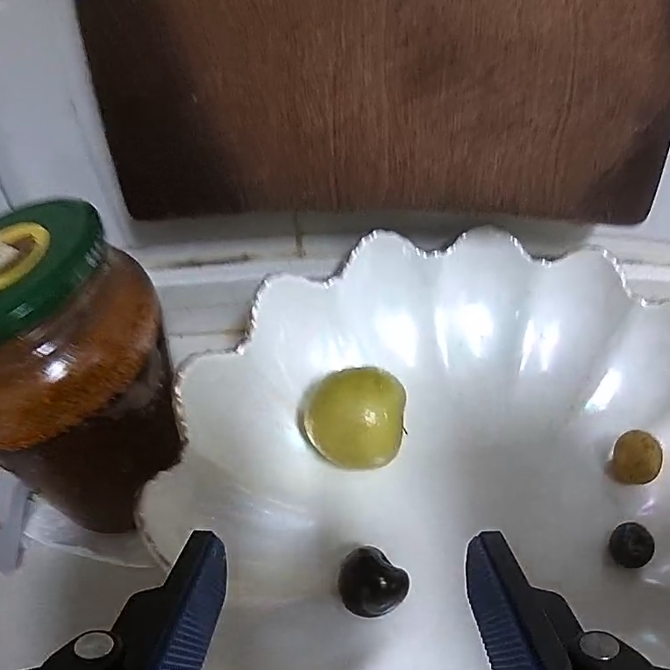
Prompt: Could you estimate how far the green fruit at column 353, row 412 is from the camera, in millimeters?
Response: 232 mm

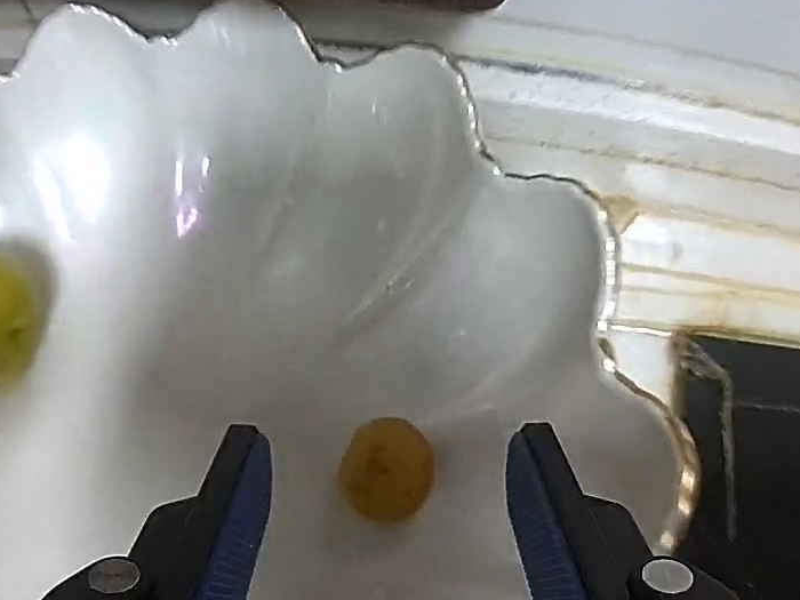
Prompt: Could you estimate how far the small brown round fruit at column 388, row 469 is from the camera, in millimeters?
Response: 176 mm

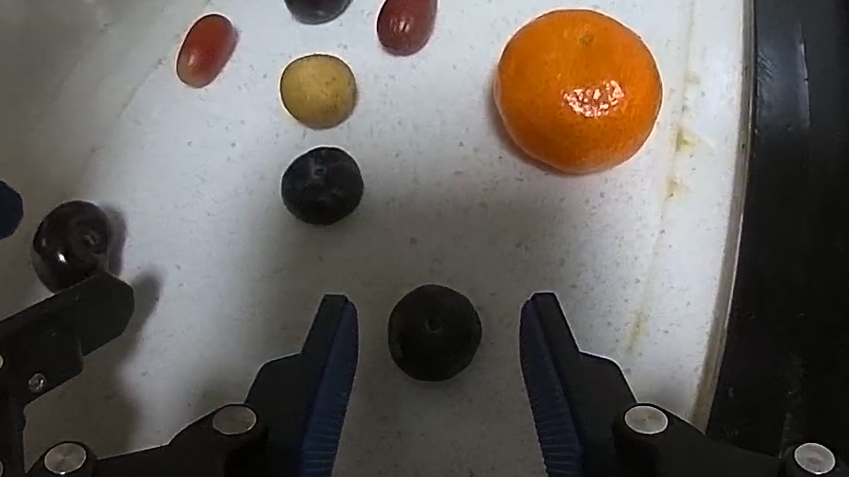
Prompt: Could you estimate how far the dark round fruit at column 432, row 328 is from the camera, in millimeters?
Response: 127 mm

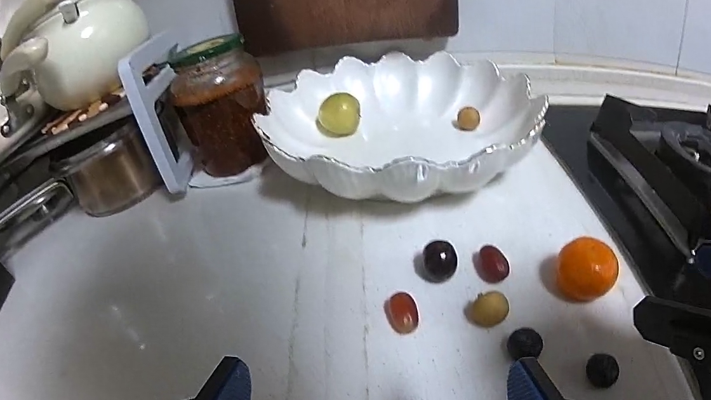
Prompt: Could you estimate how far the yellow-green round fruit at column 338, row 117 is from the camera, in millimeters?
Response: 397 mm

